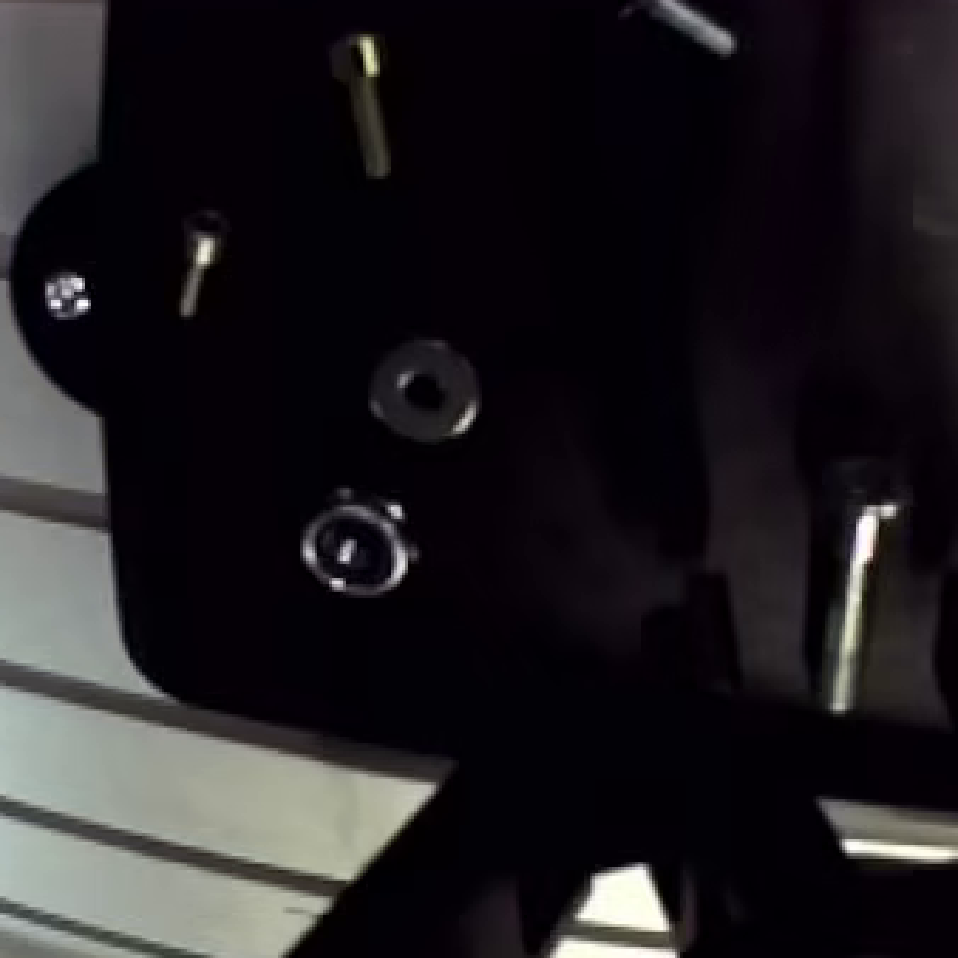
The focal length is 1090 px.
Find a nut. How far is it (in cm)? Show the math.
Location: (355, 542)
Edge pixels: (324, 508), (398, 582)
Apparent span = √((398 − 324)² + (582 − 508)²) = 105 px
Actual span ≈ 1.7 cm
Distance from the camera = focal length × actual span / apparent span = 1090 × 1.7 / 105 = 17.6 cm
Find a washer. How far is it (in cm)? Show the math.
Location: (420, 389)
Edge pixels: (369, 392), (480, 392)
Apparent span = 480 − 369 = 111 px
Actual span ≈ 1.8 cm
Distance from the camera = focal length × actual span / apparent span = 1090 × 1.8 / 111 = 17.7 cm
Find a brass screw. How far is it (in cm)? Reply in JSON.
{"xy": [364, 100], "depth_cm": 14.1}
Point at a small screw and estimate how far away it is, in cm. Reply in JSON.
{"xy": [202, 262], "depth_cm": 15.3}
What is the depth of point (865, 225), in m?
0.155
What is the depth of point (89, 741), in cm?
22.3
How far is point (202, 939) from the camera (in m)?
0.262
